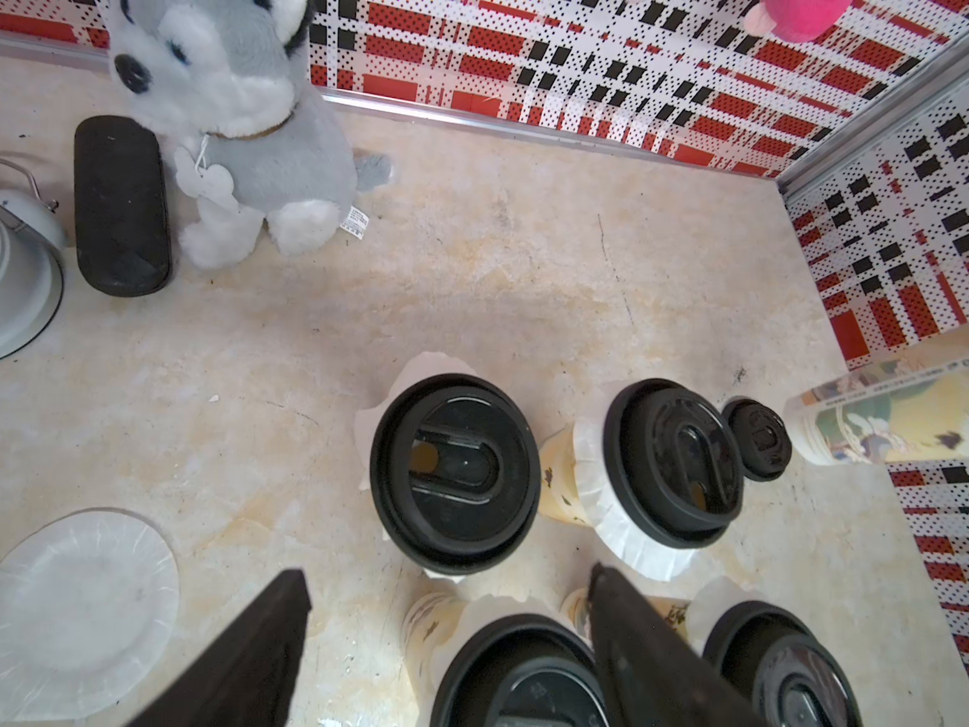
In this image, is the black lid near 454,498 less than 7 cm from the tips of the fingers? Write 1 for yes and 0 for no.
0
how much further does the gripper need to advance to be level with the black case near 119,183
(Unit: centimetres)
That'd be 30.2 cm.
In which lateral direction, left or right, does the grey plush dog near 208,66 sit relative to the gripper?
Left!
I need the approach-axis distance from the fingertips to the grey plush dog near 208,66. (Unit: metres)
Close to 0.217 m.
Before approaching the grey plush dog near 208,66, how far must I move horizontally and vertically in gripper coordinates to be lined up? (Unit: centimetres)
It's 13.7 cm left and 12.2 cm up in the gripper's frame.
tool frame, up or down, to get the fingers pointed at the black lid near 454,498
In the gripper's own frame, the vertical direction toward the black lid near 454,498 is down.
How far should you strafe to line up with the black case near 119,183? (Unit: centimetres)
Estimate: 27.2 cm left.
